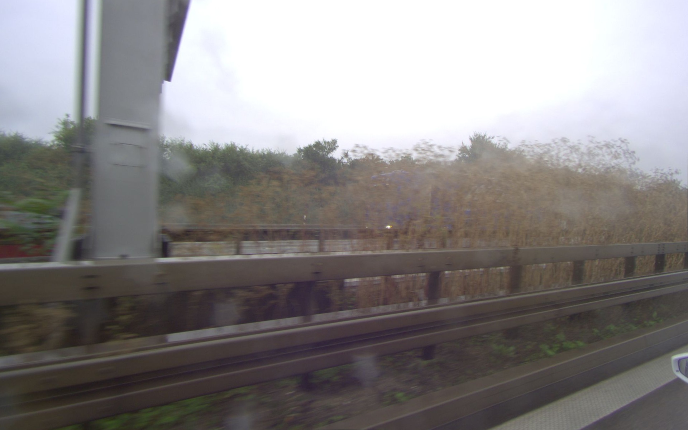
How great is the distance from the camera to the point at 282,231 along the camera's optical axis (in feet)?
16.2

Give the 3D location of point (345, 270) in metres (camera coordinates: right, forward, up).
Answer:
(0.00, 2.64, -0.38)

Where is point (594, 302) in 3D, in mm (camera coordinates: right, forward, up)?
(3106, 4427, -1021)

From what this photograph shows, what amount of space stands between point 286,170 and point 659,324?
213 inches

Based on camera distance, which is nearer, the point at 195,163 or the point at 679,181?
the point at 679,181

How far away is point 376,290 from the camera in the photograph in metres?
5.17

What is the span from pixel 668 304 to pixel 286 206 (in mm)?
6133

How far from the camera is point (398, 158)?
5.18 metres

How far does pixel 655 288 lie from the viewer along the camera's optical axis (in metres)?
5.20

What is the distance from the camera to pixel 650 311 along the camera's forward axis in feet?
16.4

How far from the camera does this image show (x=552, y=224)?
507 centimetres

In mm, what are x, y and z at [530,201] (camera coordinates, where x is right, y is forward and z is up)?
(2518, 4819, 216)

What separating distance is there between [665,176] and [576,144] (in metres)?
3.13

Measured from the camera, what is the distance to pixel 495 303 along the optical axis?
3.23m

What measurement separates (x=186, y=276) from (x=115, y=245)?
4.66 ft

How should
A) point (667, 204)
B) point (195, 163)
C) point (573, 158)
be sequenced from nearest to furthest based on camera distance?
1. point (573, 158)
2. point (667, 204)
3. point (195, 163)

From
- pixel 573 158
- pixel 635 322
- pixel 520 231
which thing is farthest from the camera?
pixel 573 158

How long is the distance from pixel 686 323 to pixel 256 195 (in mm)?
6346

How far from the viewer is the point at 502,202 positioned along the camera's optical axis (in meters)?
3.95

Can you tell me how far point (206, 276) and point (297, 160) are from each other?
2.92 meters

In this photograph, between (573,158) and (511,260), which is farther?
(573,158)

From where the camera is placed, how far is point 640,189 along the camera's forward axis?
608 cm
